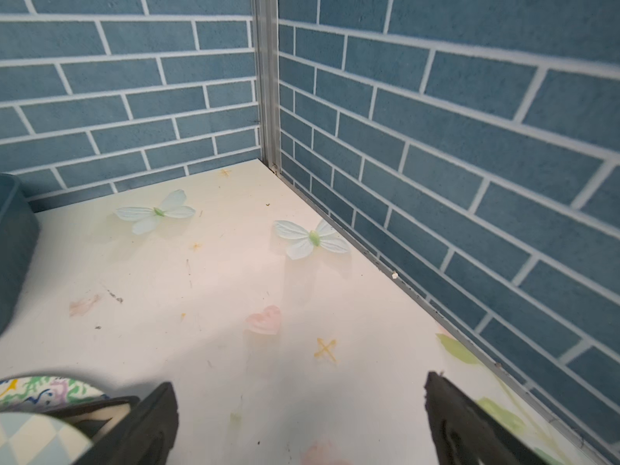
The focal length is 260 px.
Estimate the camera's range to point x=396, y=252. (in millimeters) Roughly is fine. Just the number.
380
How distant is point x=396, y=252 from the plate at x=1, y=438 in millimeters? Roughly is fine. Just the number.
410
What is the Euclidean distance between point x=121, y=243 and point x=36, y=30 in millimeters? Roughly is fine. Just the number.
256
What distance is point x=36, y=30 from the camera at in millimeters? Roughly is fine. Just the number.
306
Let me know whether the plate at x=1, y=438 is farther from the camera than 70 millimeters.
Yes
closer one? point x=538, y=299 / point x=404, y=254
point x=538, y=299
